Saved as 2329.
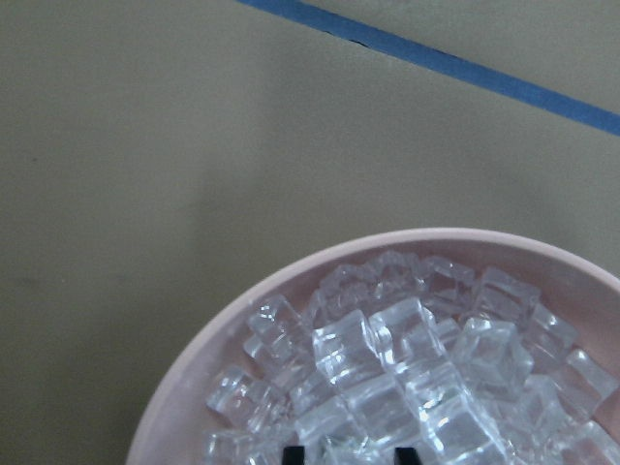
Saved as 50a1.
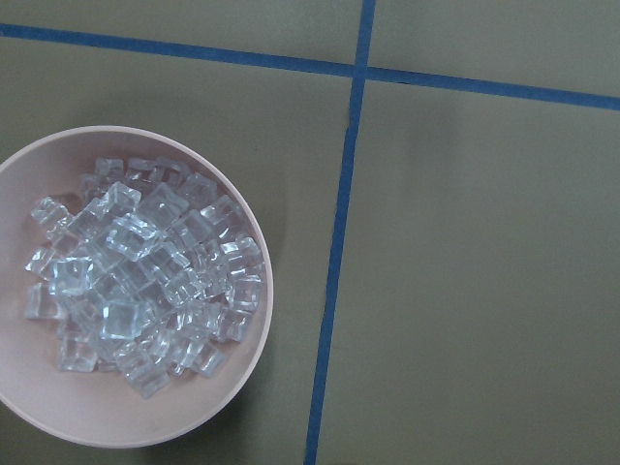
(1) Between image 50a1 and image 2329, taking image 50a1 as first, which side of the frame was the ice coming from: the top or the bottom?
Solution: the top
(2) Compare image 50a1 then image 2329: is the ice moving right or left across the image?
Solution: right
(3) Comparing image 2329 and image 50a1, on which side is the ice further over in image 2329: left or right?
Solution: right
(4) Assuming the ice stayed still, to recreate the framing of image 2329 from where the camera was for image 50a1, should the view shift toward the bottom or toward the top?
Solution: toward the top
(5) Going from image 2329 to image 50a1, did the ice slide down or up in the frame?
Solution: up
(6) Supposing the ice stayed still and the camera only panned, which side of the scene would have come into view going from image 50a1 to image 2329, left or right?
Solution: left
